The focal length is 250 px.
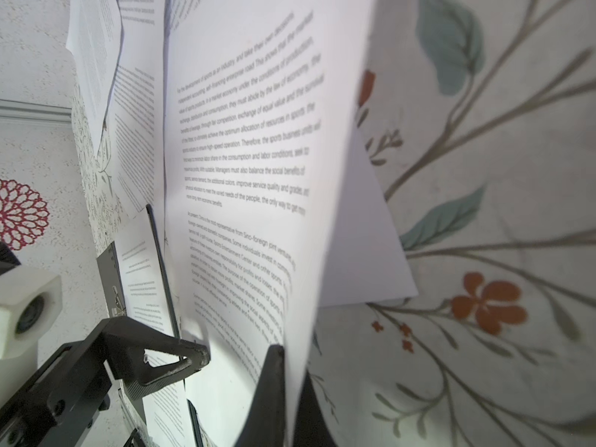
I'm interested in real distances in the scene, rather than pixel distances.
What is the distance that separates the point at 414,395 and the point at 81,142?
2.414 feet

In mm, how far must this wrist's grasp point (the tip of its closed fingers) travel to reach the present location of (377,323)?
37

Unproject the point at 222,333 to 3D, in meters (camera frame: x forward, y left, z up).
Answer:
(0.179, 0.055, -0.074)

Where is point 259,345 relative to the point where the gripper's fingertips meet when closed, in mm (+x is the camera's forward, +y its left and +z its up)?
(50, 17, -18)

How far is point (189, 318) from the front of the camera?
22.2 centimetres

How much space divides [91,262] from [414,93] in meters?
0.87

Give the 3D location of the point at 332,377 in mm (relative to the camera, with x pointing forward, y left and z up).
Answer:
(110, -15, -63)

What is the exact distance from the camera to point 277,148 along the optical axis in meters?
0.10

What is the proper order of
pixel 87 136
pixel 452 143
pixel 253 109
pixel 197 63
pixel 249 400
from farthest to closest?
pixel 87 136 > pixel 249 400 > pixel 197 63 > pixel 253 109 > pixel 452 143

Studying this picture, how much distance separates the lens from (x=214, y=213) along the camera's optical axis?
6.16 inches

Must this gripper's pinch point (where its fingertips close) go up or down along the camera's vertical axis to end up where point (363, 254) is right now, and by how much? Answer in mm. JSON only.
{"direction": "up", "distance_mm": 38}

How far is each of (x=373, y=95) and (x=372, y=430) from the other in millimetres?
116

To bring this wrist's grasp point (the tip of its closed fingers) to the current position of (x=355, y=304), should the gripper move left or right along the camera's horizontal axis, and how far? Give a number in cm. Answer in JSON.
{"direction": "right", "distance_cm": 2.7}

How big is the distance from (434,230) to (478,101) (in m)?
0.03

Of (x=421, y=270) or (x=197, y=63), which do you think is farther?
(x=197, y=63)

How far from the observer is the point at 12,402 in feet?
0.45

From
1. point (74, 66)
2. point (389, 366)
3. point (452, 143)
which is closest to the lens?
point (452, 143)

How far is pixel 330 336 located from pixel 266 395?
1.78 inches

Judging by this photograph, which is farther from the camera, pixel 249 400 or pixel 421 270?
pixel 249 400

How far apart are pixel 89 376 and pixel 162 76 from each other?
0.21 m

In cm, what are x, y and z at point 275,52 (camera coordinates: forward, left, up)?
(9.8, 0.9, 6.4)

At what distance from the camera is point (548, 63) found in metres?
0.05

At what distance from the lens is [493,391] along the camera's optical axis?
0.07 meters

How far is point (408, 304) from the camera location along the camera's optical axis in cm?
8.3

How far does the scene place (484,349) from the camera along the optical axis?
7.1 cm

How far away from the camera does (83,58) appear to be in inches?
15.33

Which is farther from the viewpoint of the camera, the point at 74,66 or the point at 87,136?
the point at 74,66
